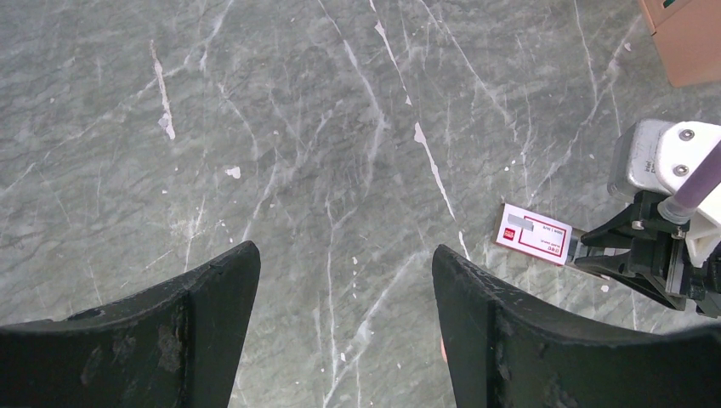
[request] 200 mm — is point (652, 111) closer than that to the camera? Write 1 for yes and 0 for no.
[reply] 0
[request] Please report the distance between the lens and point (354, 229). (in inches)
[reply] 13.2
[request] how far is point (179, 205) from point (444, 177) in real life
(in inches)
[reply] 9.6
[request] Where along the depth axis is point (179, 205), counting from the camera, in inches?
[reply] 12.8
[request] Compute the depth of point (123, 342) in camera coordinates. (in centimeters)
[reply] 6.4
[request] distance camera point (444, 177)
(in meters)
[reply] 0.352
